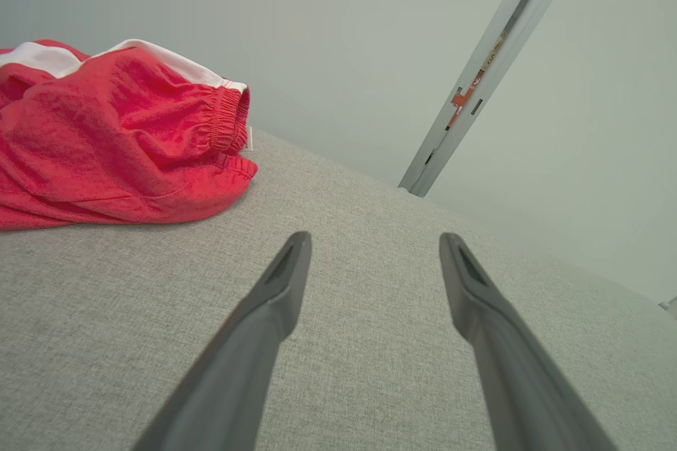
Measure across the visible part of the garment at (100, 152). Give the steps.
True size: about 11.1 cm
Opposite edges: (96, 55), (103, 223)
Size in the image = sqrt((103 - 96)^2 + (223 - 55)^2) = 168 px
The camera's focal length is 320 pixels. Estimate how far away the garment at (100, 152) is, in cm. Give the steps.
Distance from the camera = focal length * true size / size in the image = 320 * 11.1 / 168 = 21.1 cm
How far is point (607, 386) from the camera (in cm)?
30.5
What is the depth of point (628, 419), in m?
0.282
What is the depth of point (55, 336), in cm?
15.6
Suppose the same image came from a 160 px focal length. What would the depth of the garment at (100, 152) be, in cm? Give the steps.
Distance from the camera = focal length * true size / size in the image = 160 * 11.1 / 168 = 10.6 cm
